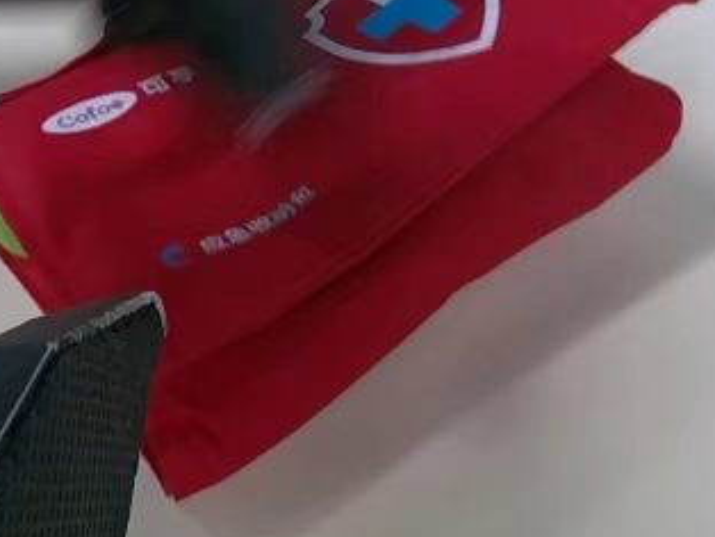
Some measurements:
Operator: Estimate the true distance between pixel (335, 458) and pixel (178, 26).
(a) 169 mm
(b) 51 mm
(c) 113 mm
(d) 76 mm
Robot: c
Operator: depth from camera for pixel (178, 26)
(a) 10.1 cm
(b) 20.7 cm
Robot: b
